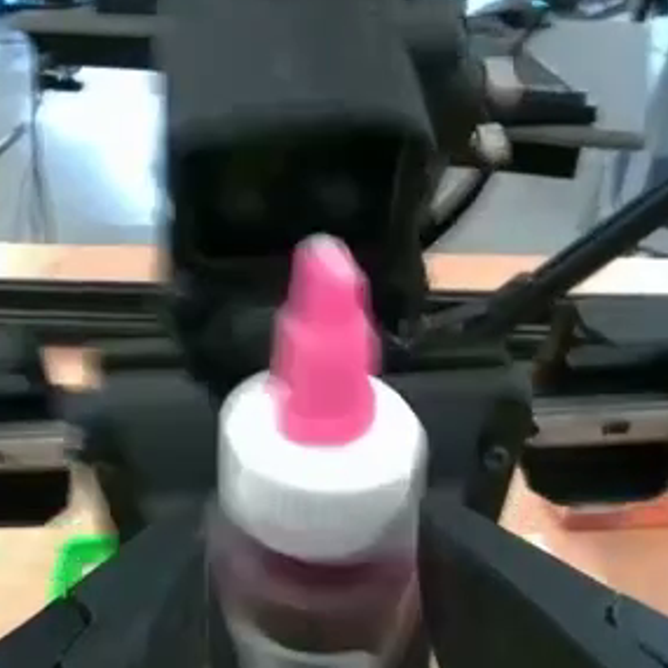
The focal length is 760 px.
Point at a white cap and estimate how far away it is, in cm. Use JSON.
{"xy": [312, 498], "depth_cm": 9.5}
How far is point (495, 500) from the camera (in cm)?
15.3
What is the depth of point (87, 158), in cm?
336.9
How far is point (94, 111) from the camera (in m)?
3.948
